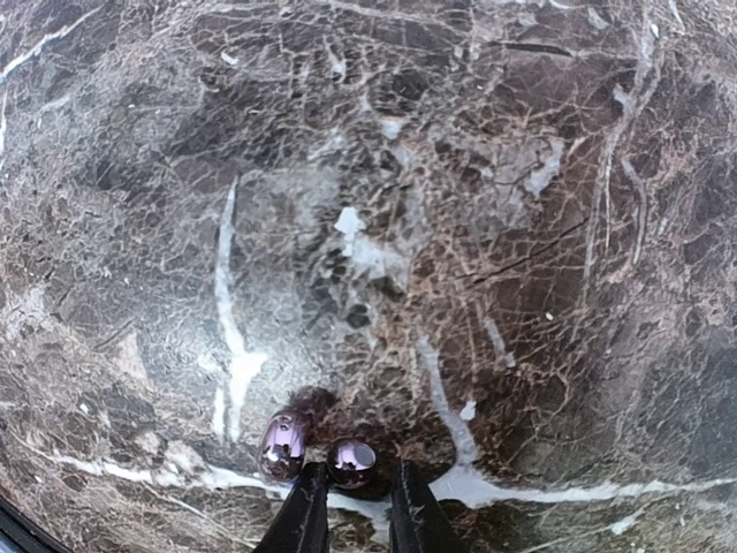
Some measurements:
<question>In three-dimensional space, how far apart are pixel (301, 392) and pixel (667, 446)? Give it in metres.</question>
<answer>0.107 metres</answer>
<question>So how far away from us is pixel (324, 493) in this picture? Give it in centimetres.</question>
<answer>7.5 centimetres</answer>
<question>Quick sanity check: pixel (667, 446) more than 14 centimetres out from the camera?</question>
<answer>No</answer>
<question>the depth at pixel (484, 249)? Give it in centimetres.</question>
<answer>8.7 centimetres</answer>
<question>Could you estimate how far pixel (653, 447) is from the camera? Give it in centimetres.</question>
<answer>8.4 centimetres</answer>
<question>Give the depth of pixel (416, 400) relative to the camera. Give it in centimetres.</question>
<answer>9.3 centimetres</answer>
